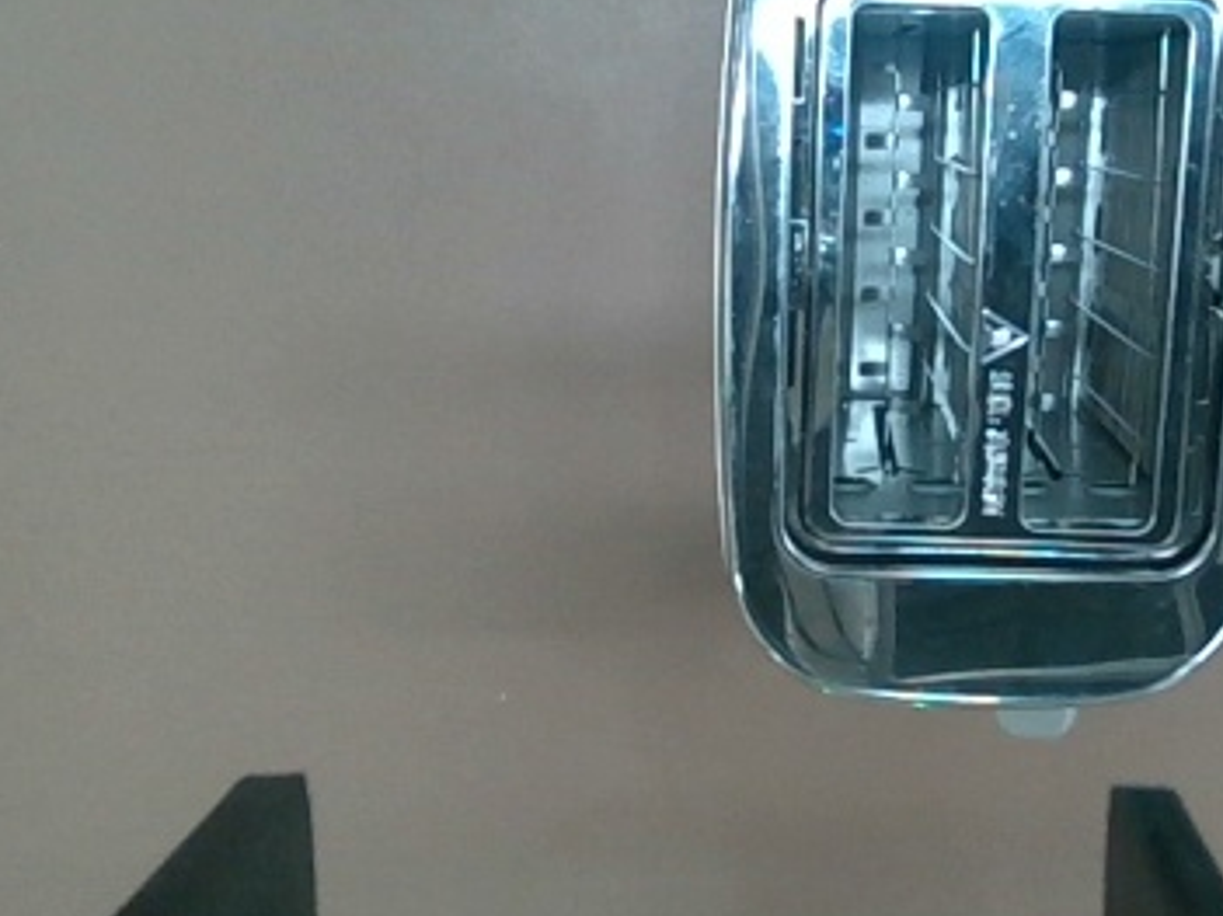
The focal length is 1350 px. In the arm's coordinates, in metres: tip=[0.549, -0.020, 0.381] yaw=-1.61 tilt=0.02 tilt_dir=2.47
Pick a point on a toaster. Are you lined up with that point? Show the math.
Toaster: pixel (1012, 255)
Going straight down, the gripper lands at: (773, 445)
Gap right in the image ≈ 0.064 m
Gap up in the image ≈ 0.052 m
Image right, in the arm's axes = (cos(yaw), sin(yaw)) = (cos(-1.61), sin(-1.61)) = (-0.039, -0.999)
Image up, in the arm's axes = (-sin(yaw), cos(yaw)) = (0.999, -0.039)
Move = gap right × image right + gap up × image up = 0.064 × (-0.039, -0.999) + 0.052 × (0.999, -0.039) = (0.049, -0.066) m
Target = tip + move = (0.549, -0.020) + (0.049, -0.066) = (0.598, -0.086) m
Distance to move = √(0.049² + (-0.066)²) = 0.082 m
Lined up (within 0.02 m)? 0.082 ≥ 0.02, so no
